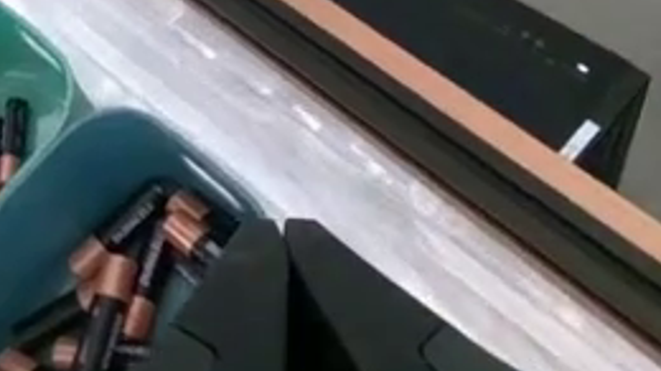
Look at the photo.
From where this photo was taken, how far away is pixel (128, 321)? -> Estimated at 32.2 cm.
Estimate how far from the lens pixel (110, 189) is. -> It's about 33.3 cm away.
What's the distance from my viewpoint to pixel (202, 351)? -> Around 6.9 cm.
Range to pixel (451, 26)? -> 77.4 cm or so.
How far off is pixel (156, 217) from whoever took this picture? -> Pixel (156, 217) sits about 33.5 cm away.
